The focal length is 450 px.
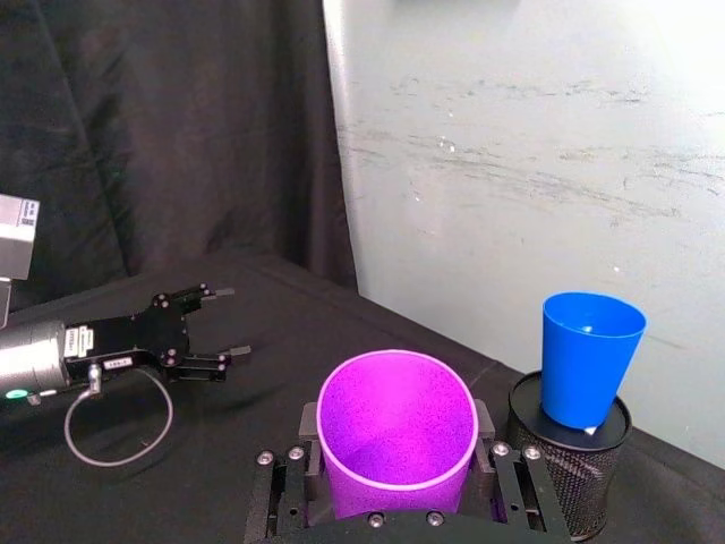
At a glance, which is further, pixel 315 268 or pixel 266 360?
pixel 315 268

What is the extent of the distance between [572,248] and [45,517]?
0.724 meters

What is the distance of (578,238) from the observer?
691 mm

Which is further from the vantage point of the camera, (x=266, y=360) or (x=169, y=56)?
(x=169, y=56)

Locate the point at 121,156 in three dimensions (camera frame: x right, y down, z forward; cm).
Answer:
(-41.2, -19.9, 76.0)

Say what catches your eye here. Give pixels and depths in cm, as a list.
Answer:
- purple cup (395, 428): 17.1 cm
- blue cup (588, 357): 27.8 cm

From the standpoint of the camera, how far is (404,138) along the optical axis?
0.902 m

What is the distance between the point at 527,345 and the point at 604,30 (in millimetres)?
520

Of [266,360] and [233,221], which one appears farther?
[233,221]

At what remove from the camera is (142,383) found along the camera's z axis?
0.517 meters

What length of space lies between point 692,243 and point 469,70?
425mm

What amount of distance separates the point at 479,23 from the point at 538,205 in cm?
30.5

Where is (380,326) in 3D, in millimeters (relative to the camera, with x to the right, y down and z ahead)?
(25, 75, 615)

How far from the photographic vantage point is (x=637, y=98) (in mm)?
572

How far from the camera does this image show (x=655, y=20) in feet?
1.748

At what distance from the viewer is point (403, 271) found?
3.396 ft

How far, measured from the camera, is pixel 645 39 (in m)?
0.546

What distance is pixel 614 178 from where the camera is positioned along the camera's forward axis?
24.54 inches
